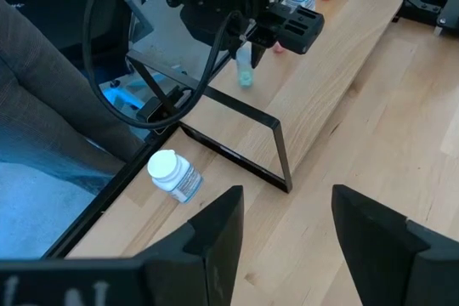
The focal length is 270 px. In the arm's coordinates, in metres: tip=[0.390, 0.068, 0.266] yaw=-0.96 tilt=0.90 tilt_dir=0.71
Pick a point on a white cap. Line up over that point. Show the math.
White cap: at (162, 161)
Going straight down, the gripper lands at: (302, 275)
Error right in the picture ≈ -0.169 m
Error up in the picture ≈ 0.125 m
Picture right, in the arm's axes = (cos(yaw), sin(yaw)) = (cos(-0.96), sin(-0.96)) = (0.574, -0.819)
Picture up, in the arm's axes = (-sin(yaw), cos(yaw)) = (0.819, 0.574)
Move = error right × picture right + error up × picture up = -0.169 × (0.574, -0.819) + 0.125 × (0.819, 0.574) = (0.005, 0.210) m
Target = tip + move = (0.390, 0.068) + (0.005, 0.210) = (0.395, 0.278) m
Distance to move = √(0.005² + 0.210²) = 0.210 m
Lined up before moving (within 0.02 m)? 0.210 ≥ 0.02, so no
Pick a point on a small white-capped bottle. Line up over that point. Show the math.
Small white-capped bottle: at (178, 178)
Going straight down, the gripper lands at: (302, 275)
Error right in the picture ≈ -0.155 m
Error up in the picture ≈ 0.110 m
Picture right, in the arm's axes = (cos(yaw), sin(yaw)) = (cos(-0.96), sin(-0.96)) = (0.574, -0.819)
Picture up, in the arm's axes = (-sin(yaw), cos(yaw)) = (0.819, 0.574)
Move = error right × picture right + error up × picture up = -0.155 × (0.574, -0.819) + 0.110 × (0.819, 0.574) = (0.001, 0.190) m
Target = tip + move = (0.390, 0.068) + (0.001, 0.190) = (0.391, 0.258) m
Distance to move = √(0.001² + 0.190²) = 0.190 m
Lined up before moving (within 0.02 m)? 0.190 ≥ 0.02, so no
